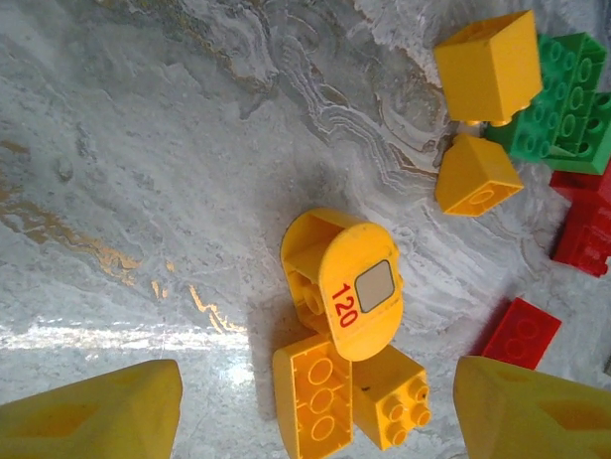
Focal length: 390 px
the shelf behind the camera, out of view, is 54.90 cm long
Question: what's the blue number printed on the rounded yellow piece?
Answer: it's red, not blue, and reads 120

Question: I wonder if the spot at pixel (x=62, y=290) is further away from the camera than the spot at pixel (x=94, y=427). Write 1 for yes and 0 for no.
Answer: 1

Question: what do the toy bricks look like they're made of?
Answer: hard plastic

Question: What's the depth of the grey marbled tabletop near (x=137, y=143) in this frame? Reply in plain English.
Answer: 131 millimeters or so.

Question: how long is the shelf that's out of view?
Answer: 54.90 cm

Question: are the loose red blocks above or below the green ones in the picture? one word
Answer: below

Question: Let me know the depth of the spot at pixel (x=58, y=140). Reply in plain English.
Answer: Maybe 119 millimeters.

